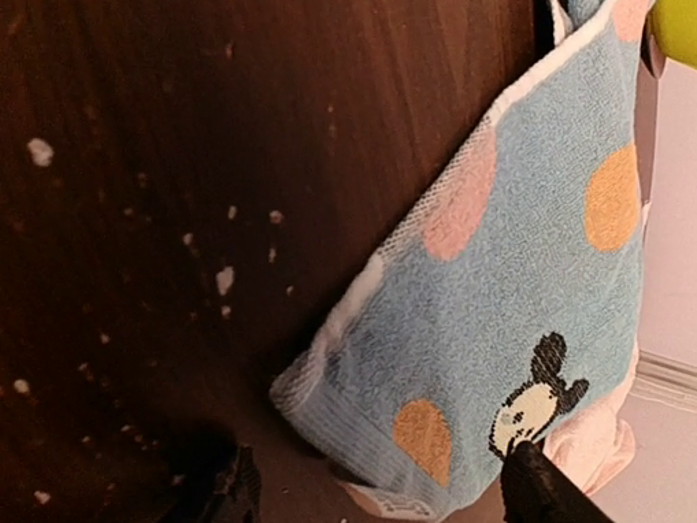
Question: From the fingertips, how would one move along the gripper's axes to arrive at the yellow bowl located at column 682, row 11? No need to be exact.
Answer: The move is 22 cm right, 12 cm up and 24 cm forward.

